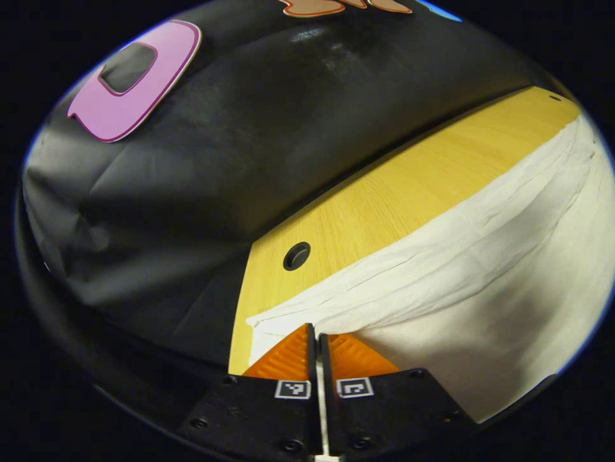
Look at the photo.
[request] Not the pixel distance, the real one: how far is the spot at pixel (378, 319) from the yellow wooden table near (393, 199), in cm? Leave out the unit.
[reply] 19.1
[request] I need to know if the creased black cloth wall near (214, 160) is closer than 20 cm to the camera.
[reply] Nope
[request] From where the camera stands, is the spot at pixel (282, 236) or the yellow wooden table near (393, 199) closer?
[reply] yellow wooden table near (393, 199)
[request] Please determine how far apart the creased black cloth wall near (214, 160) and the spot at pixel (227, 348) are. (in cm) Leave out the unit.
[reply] 59.0
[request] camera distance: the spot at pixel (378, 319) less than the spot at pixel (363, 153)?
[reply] Yep
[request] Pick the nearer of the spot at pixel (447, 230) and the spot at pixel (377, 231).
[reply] spot at pixel (447, 230)
